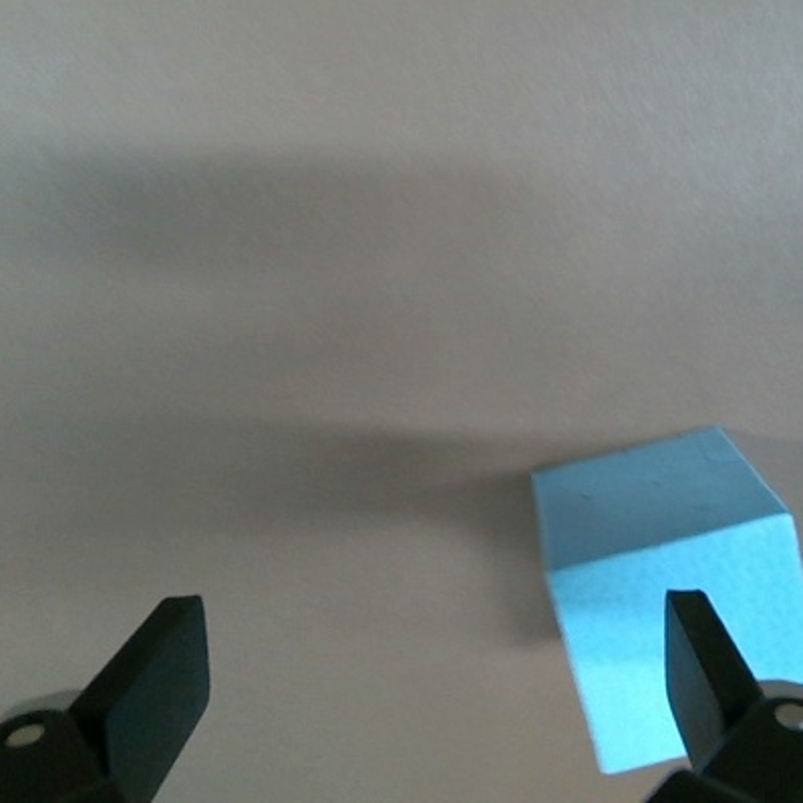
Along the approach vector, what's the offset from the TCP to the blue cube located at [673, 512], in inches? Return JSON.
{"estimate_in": 1.5}
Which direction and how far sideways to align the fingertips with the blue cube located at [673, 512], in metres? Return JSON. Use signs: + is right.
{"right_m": 0.059}
